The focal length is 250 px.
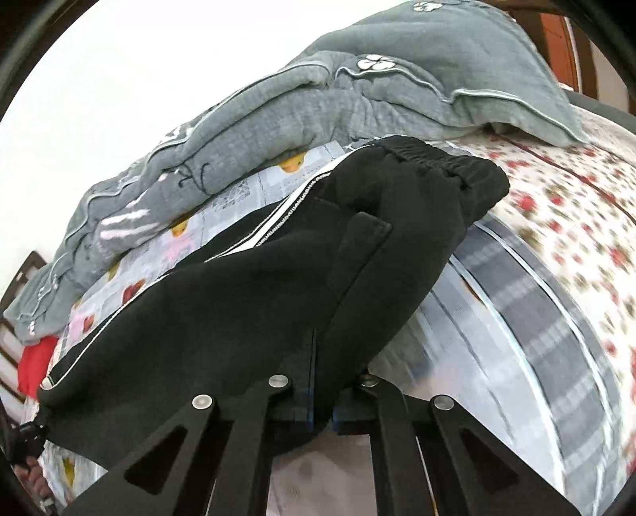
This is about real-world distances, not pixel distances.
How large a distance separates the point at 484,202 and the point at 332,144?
300 millimetres

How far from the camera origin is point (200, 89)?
47.7 centimetres

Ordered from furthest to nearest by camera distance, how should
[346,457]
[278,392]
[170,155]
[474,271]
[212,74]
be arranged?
[212,74] > [170,155] > [474,271] > [346,457] > [278,392]

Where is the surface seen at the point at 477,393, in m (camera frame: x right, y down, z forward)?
(0.078, 0.062, 0.095)

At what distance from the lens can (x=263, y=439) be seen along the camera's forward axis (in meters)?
0.05

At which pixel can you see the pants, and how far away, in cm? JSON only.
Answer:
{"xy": [247, 310], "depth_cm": 13.1}

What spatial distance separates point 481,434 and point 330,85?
1.416 feet

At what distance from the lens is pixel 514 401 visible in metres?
0.08

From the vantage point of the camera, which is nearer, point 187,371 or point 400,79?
point 187,371

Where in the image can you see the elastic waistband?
(445,159)

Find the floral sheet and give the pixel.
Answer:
(557,191)

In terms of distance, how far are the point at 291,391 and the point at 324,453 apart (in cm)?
6.4

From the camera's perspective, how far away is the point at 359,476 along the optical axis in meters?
0.09

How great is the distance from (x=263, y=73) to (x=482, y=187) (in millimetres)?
663

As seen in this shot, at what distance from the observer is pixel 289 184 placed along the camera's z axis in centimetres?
35.5

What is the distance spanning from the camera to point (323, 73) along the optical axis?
29.4 centimetres

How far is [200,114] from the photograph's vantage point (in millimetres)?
343

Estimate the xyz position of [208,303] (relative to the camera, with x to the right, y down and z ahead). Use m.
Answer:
(-0.070, 0.020, 0.138)

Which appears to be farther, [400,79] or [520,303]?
[400,79]

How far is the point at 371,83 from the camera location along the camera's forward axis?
1.008 feet
